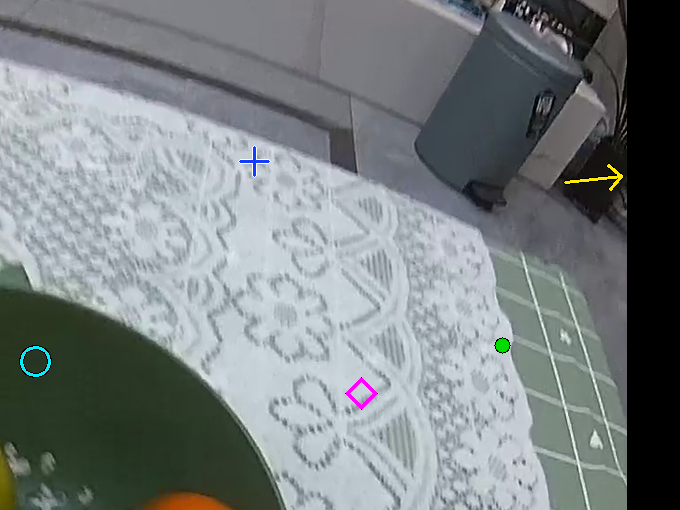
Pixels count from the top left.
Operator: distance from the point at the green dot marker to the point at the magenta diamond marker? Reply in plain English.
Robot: My estimate is 150 millimetres.
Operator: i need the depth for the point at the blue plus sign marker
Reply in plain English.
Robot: Roughly 516 millimetres from the viewpoint.
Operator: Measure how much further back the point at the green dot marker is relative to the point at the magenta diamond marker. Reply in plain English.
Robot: 101 millimetres.
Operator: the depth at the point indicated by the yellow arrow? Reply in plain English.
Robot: Approximately 1859 millimetres.
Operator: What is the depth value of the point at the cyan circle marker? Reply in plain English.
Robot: About 236 millimetres.
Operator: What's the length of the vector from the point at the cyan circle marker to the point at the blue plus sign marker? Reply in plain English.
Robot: Looks like 306 millimetres.
